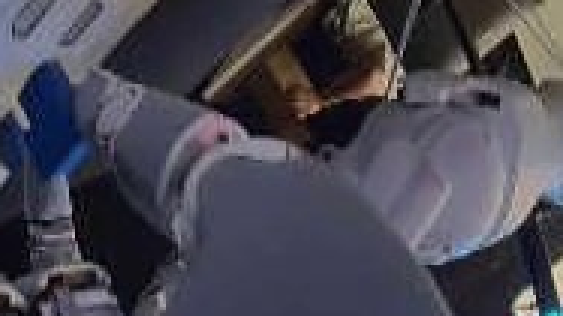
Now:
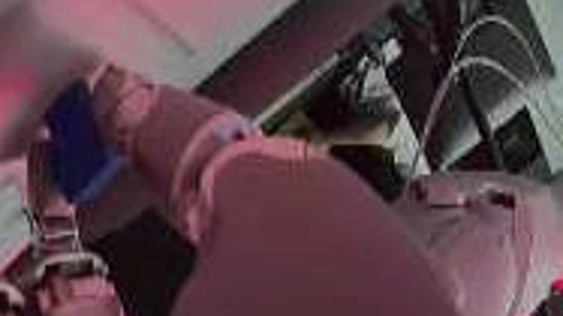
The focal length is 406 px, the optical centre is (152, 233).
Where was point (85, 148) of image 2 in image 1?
moved
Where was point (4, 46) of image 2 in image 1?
out of view
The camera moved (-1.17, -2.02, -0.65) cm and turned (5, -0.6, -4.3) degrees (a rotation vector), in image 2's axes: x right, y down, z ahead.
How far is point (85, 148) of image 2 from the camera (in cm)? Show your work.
Match in image 1: it moved, so can't triangulate
Estimated depth ≈ 11.9 cm
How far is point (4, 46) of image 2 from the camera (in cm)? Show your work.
Match in image 1: out of view, so can't triangulate
Estimated depth ≈ 9.3 cm
